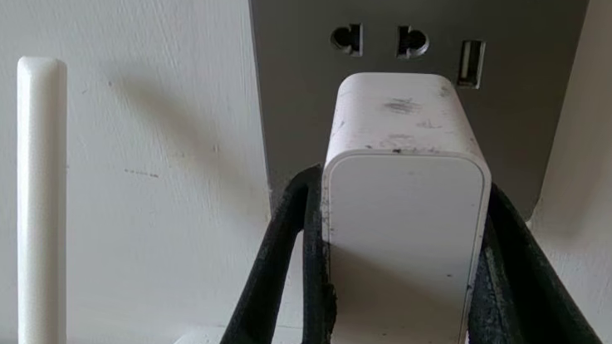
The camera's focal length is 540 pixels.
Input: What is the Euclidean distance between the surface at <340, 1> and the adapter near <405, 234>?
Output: 6.5 centimeters
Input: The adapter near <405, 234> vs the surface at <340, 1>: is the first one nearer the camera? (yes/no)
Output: yes
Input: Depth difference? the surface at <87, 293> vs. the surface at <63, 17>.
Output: 6.2 centimeters
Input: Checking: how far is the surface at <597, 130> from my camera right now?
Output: 14.2 centimeters
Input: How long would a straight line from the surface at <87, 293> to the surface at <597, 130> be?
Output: 20.0 centimeters
